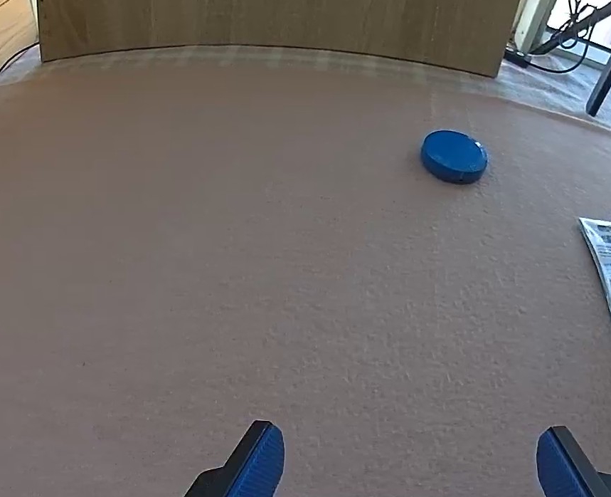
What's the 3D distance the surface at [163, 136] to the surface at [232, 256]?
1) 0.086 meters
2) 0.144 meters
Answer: 2
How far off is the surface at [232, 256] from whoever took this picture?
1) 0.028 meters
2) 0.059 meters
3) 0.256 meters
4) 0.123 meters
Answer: 3
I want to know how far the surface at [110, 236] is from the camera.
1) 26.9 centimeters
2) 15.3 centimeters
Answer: 1
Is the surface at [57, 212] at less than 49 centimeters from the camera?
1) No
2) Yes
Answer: 2
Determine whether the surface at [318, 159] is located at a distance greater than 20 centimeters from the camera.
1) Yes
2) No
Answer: 1
